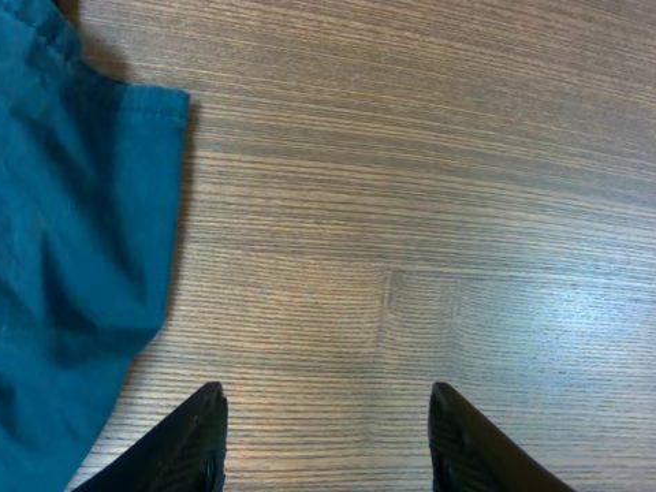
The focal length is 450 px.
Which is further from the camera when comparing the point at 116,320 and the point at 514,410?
the point at 514,410

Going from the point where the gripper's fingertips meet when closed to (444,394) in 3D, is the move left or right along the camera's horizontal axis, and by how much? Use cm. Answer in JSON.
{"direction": "right", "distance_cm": 2.3}

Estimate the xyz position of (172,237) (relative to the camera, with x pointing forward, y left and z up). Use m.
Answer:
(0.181, 0.063, 0.004)

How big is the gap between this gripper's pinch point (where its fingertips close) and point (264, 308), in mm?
105

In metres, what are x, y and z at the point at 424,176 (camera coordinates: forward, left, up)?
(0.212, -0.046, 0.033)

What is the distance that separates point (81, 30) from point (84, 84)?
34 millimetres

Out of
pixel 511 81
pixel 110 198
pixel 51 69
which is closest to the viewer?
pixel 51 69

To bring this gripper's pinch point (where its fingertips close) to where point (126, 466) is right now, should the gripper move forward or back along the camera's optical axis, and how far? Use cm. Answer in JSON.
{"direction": "back", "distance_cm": 3.4}

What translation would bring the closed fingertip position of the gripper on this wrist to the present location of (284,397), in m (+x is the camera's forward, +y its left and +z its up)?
(0.103, 0.019, -0.033)

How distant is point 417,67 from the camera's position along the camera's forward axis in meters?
0.211

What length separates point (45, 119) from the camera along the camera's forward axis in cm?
14.8

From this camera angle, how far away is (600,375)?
0.769ft

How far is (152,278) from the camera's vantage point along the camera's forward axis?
17.8cm

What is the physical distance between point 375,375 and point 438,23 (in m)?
0.171

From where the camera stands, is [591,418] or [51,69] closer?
[51,69]

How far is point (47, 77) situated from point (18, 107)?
13mm

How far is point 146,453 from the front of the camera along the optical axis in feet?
0.211

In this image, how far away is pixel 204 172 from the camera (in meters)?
0.190

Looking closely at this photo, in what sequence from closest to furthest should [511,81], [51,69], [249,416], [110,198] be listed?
[51,69], [110,198], [249,416], [511,81]

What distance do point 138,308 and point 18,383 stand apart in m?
0.047

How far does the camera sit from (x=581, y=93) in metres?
0.231

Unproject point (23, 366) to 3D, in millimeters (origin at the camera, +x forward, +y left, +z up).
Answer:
(158, 109, -43)

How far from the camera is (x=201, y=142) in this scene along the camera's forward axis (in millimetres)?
190

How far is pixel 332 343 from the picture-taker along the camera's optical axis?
203mm

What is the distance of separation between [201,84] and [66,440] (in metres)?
0.151

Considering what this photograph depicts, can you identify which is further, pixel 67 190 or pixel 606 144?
pixel 606 144

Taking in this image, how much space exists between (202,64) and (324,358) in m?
0.139
